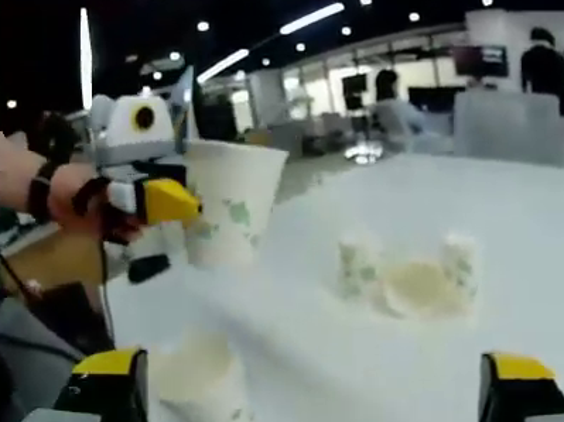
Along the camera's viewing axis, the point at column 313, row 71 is 5.42 metres out.
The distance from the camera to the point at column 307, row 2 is 3.74 metres.
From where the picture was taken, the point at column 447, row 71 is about 4.30 metres away.
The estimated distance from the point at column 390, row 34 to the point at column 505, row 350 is 5.94 metres.
